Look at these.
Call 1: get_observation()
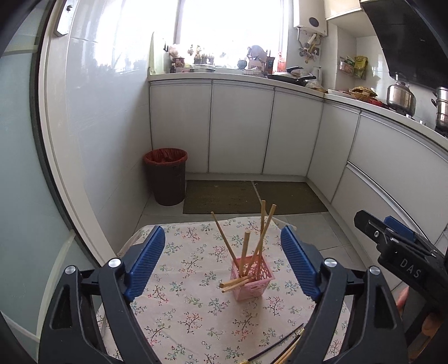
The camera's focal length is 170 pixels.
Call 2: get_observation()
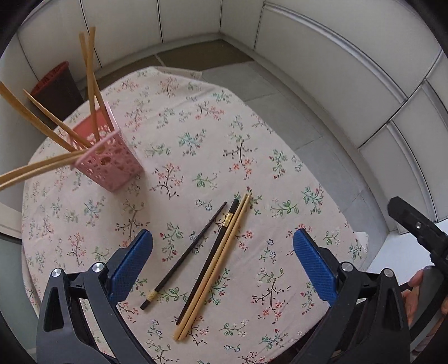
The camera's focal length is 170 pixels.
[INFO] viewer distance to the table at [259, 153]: 27.7 cm.
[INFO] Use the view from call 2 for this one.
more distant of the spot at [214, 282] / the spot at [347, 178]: The spot at [347, 178].
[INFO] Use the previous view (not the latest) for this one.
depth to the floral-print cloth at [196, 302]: 33.9 cm.
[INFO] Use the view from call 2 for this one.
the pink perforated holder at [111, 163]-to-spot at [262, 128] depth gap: 10.8 cm.
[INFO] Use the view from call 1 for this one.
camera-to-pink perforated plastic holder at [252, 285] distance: 30.1 cm.
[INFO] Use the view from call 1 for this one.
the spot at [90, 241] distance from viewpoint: 29.7 cm.
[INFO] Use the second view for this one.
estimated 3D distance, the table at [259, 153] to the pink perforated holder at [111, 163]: 22.3 cm.
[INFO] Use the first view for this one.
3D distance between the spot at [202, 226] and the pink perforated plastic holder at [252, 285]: 28.7 cm.
